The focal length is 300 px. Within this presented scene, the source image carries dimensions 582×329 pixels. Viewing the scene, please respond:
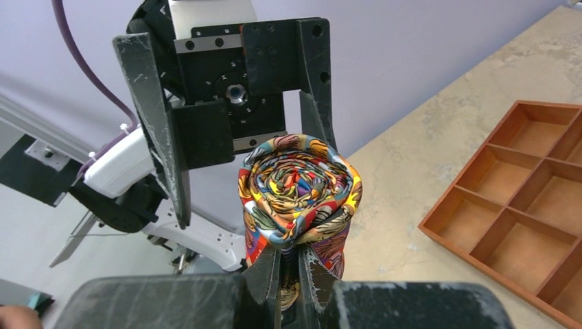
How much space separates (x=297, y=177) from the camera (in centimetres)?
14.3

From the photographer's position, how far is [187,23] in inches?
7.95

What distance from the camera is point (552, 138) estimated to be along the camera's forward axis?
0.44 metres

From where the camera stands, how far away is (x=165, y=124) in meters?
0.18

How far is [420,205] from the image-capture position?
21.86 inches

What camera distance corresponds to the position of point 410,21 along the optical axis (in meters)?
0.61

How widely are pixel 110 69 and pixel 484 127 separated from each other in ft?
2.55

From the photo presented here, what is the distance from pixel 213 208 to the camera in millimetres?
958

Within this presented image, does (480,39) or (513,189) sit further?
(480,39)

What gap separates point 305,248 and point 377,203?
54.2 centimetres

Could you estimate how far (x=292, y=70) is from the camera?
8.79 inches

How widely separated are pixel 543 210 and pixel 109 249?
9.034ft

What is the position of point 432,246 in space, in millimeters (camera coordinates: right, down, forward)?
(227, 130, 492)

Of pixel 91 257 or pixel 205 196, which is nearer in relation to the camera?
pixel 205 196

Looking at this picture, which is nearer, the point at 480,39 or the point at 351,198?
the point at 351,198

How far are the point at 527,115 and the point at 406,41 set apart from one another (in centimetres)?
28.1

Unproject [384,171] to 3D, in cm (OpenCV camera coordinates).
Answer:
(20.0, 0.6, 67.4)

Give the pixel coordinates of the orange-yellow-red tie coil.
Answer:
(298, 188)
